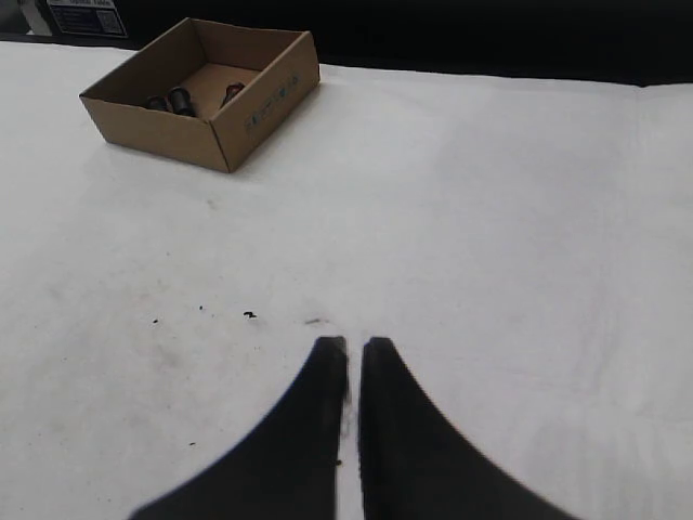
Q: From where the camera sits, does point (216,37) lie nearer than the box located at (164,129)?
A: No.
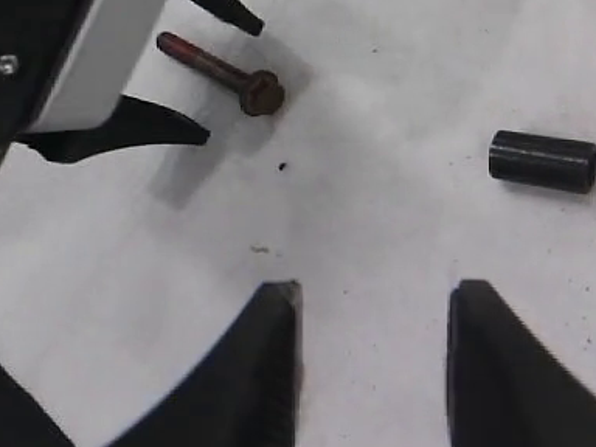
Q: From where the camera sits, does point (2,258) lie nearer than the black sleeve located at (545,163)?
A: No.
